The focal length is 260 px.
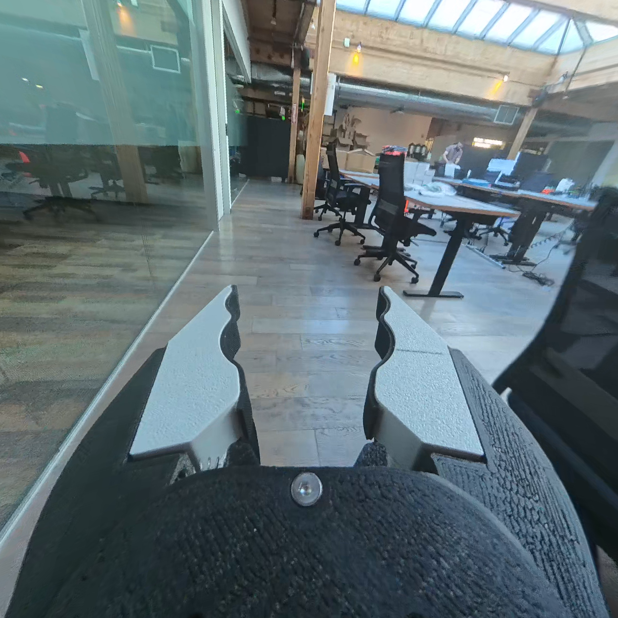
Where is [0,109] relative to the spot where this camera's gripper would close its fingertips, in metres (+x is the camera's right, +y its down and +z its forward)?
(-0.798, -0.503, 0.518)

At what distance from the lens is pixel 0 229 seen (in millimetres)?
687

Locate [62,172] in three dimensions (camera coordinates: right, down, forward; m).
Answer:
(-0.839, -0.467, 0.883)

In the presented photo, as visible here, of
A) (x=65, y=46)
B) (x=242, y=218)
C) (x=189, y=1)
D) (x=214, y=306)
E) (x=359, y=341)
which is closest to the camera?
(x=214, y=306)

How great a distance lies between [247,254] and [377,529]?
2.828 meters

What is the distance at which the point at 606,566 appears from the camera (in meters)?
0.795

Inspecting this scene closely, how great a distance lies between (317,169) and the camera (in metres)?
4.319

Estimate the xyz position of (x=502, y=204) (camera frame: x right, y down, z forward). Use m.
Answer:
(2.583, -1.391, 3.453)

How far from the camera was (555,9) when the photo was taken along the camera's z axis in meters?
3.356

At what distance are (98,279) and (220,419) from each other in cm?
134.9

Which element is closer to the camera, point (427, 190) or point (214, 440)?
point (214, 440)

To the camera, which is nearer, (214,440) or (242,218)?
(214,440)

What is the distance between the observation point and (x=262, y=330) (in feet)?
5.368

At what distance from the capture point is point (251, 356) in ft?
4.695

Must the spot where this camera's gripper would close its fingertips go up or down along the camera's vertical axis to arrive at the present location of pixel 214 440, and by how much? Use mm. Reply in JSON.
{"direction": "down", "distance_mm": 47}

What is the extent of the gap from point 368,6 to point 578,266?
284.68 inches

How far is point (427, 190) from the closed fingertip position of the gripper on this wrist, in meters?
2.942

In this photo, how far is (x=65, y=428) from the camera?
975 millimetres

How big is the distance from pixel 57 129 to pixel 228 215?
10.932ft

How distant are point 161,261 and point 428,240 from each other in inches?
145.70

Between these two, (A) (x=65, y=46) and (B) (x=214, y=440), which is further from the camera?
(A) (x=65, y=46)

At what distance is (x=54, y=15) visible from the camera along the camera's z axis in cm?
82.9

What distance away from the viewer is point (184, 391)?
0.245 feet

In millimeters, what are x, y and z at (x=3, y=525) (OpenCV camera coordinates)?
(-869, 616, 738)

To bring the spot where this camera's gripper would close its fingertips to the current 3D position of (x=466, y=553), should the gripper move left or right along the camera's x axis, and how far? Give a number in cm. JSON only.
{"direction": "right", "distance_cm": 2.6}

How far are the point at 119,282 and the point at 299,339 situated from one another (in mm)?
976

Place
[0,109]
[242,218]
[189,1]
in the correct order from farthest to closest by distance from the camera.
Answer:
[242,218] → [189,1] → [0,109]
